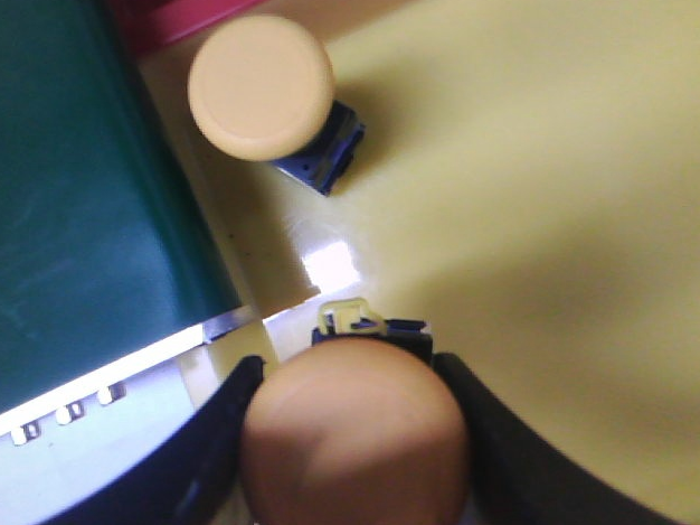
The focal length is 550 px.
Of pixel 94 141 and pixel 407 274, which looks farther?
pixel 407 274

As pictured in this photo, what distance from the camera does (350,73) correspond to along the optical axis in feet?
0.720

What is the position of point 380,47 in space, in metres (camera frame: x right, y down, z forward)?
(0.012, -0.086, 0.219)

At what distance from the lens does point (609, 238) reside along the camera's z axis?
208 mm

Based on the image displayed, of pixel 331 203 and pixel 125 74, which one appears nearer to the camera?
pixel 125 74

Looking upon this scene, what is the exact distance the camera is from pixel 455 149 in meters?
0.215

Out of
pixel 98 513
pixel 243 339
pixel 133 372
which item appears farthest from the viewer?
pixel 243 339

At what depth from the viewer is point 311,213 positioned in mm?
220

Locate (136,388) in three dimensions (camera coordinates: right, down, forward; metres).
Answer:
(-0.086, 0.051, 0.226)

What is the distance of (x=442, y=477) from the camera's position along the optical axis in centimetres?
8.4

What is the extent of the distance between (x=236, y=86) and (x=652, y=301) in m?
0.166

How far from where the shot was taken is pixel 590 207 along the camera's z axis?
0.687 feet

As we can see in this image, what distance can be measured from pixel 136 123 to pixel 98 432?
13.5cm

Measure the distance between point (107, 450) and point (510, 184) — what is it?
192 mm

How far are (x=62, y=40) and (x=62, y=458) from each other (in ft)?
0.538

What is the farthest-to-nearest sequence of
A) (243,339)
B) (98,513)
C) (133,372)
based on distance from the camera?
1. (243,339)
2. (133,372)
3. (98,513)

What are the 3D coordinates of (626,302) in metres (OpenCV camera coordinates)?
(0.103, 0.015, 0.207)

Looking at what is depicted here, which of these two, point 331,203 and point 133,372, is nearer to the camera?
point 133,372

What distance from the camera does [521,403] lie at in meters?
0.210

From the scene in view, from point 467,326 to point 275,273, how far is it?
0.078 m

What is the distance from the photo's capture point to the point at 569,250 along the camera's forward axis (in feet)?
0.688

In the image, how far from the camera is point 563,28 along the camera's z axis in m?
0.212

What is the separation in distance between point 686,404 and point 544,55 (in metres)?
0.140
